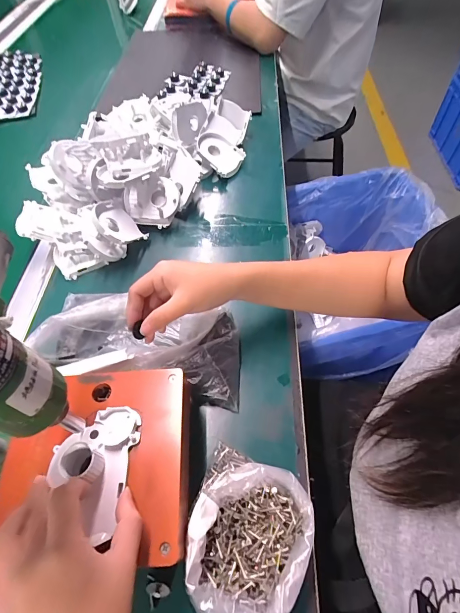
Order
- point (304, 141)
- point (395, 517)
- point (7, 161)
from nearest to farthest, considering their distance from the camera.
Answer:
point (395, 517) → point (7, 161) → point (304, 141)

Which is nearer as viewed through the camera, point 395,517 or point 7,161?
point 395,517

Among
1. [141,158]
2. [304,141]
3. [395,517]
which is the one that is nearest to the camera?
[395,517]

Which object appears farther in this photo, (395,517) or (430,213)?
(430,213)

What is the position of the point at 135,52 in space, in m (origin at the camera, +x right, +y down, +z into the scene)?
(-0.275, -0.740, 0.961)

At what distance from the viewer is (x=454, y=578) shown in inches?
8.18

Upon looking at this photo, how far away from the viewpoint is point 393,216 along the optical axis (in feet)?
2.671

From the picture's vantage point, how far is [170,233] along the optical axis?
0.517 metres

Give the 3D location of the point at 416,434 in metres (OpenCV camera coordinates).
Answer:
(0.140, 0.097, 0.249)

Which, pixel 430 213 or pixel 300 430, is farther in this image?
pixel 430 213

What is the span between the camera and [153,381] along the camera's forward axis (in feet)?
1.031

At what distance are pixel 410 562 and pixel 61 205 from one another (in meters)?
0.583

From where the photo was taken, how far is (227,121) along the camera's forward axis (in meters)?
0.596

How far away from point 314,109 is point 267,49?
0.724ft

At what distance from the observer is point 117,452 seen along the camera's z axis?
0.278 metres

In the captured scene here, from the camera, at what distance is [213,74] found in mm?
743

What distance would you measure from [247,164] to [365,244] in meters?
0.471

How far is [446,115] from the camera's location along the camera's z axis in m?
1.415

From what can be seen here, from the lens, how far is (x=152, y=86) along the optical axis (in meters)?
1.005

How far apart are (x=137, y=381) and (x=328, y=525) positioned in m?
0.345

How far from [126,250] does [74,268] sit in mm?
77

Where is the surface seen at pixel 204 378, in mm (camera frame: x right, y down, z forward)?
(-27, 77, 355)

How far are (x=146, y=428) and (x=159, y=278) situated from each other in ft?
0.462
